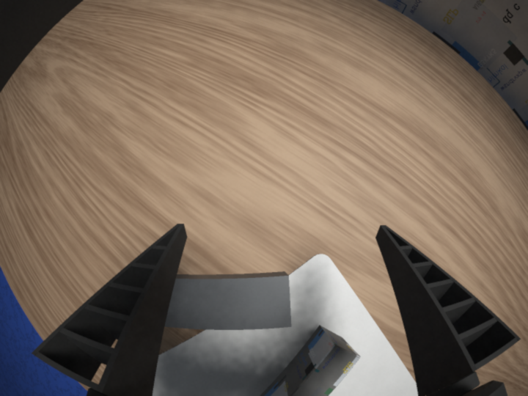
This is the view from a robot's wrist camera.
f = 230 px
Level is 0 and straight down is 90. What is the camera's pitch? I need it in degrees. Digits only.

78

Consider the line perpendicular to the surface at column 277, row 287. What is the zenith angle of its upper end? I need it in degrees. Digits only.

0

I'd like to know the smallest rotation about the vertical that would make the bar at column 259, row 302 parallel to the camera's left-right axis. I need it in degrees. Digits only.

3

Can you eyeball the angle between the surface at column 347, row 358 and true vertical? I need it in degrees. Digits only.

90

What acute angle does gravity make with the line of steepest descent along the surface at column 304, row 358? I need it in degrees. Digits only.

0

